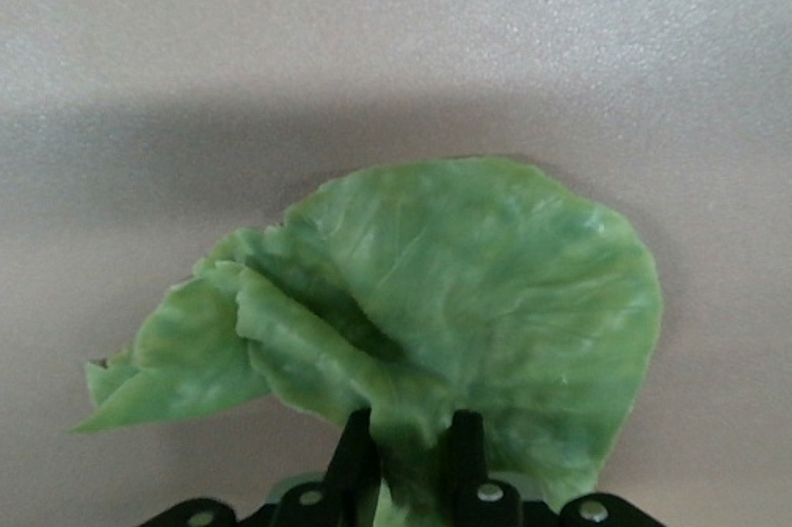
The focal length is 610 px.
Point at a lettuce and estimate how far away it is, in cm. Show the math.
Position in the image: (427, 290)
Opposite edges: (212, 250), (607, 453)
Span in the image = sqrt((607 - 212)^2 + (453 - 250)^2) = 444 px
Physical span: about 10.2 cm
Distance = focal length * physical span / span in the image = 610 * 10.2 / 444 = 14.0 cm
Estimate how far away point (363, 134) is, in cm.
14.0
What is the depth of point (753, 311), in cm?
14.8
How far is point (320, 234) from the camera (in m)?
0.134
